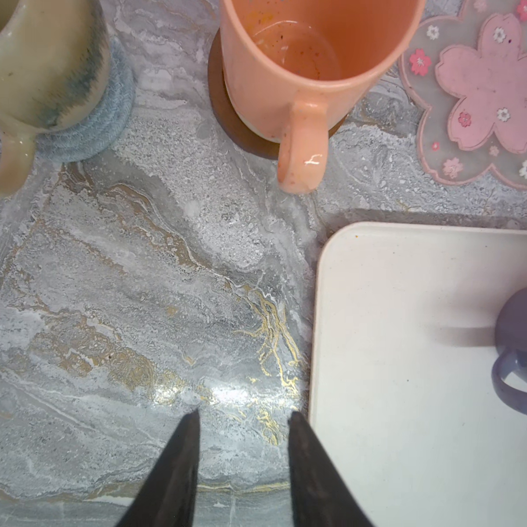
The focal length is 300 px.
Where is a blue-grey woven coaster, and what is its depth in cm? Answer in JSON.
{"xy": [76, 143], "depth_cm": 21.5}
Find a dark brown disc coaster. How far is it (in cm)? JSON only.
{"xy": [249, 141], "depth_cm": 21.9}
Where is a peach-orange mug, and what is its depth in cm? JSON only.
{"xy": [307, 53], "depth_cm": 21.1}
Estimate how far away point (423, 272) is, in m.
0.236
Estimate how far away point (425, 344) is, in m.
0.239
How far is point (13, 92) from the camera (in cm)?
14.2
